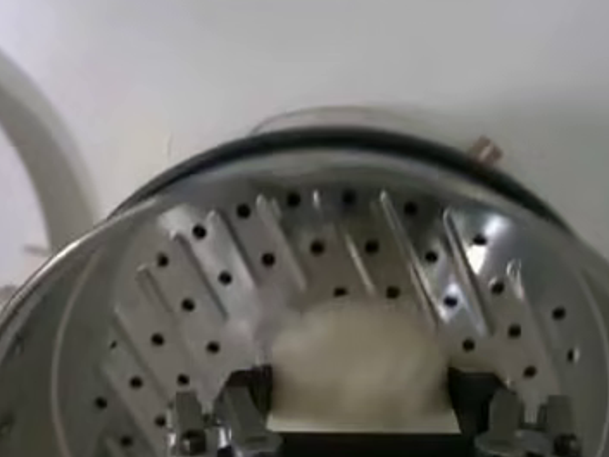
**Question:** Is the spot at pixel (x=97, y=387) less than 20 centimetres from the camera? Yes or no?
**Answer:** No.

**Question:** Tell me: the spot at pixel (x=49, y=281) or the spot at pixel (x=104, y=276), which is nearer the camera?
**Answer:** The spot at pixel (x=49, y=281).

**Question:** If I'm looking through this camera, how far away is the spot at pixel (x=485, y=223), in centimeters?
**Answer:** 25.0 centimetres.

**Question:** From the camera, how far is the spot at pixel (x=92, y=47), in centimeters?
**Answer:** 37.9 centimetres.

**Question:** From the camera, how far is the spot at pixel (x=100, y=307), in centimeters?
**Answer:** 27.2 centimetres.

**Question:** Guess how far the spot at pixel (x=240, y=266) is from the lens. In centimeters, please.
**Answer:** 26.4 centimetres.

